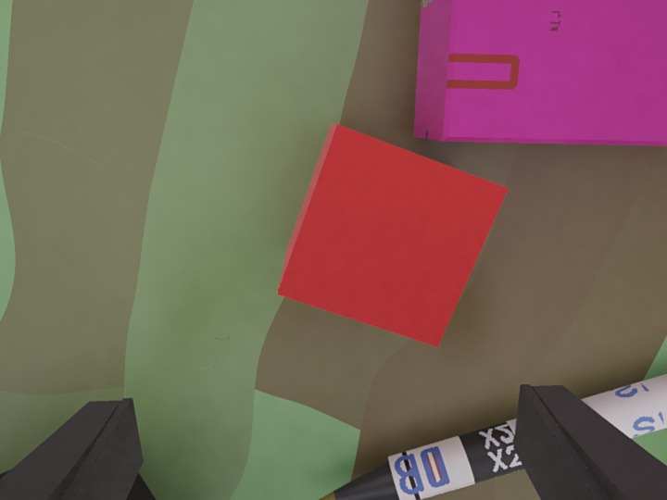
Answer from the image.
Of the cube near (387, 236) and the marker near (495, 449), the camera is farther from the marker.
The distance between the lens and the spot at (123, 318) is 12.3 centimeters.
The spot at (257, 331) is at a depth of 12.5 centimeters.
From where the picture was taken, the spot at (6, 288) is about 12.0 centimeters away.
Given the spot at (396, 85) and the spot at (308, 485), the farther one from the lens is the spot at (308, 485).
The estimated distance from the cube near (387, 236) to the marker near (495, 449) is 6.9 centimeters.
